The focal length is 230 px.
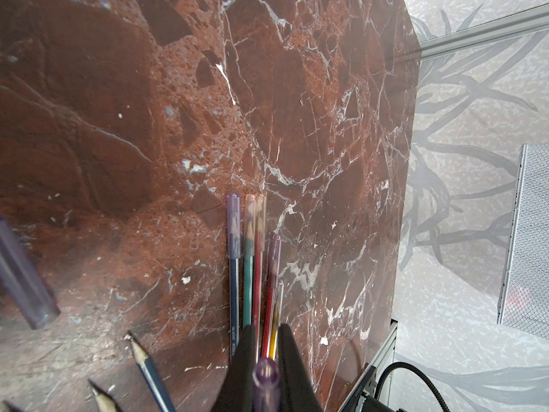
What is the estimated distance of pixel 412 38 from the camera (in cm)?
53.3

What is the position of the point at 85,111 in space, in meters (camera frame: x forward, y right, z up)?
(0.105, -0.090, 0.042)

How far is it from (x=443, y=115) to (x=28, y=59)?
31.33 inches

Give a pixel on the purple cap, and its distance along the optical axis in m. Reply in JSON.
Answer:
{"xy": [266, 383], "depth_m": 0.072}

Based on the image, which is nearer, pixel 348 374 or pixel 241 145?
pixel 241 145

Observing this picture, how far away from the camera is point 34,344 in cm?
9.9

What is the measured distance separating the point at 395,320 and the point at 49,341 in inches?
32.04

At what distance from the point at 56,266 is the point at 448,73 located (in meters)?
0.844

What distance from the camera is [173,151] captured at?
0.139 metres

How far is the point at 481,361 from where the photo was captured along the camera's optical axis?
0.592 meters

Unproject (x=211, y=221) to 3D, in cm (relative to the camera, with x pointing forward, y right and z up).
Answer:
(16.6, -4.6, -1.0)

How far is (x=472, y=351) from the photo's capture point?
60.4 centimetres

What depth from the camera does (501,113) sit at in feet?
1.864

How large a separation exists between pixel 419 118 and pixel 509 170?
0.234 m

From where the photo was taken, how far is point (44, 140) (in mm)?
96

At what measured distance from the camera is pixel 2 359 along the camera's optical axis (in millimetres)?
92

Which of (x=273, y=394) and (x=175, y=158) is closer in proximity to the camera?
(x=273, y=394)
